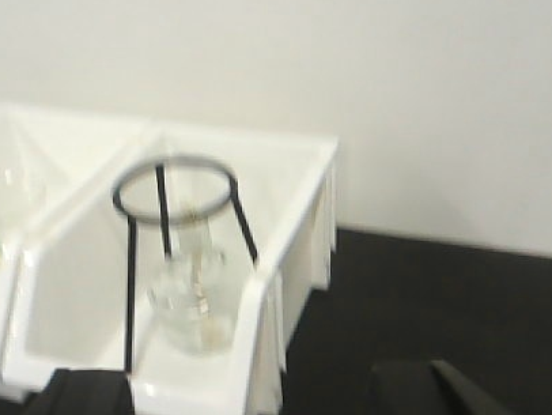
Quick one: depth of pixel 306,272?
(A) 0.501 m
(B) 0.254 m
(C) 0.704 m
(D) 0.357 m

A

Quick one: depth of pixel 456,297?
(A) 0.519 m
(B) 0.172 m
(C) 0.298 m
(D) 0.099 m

A

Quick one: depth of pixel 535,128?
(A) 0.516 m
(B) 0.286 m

A

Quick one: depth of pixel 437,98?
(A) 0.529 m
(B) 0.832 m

A

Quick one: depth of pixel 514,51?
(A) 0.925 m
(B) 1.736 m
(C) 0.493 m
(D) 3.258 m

C

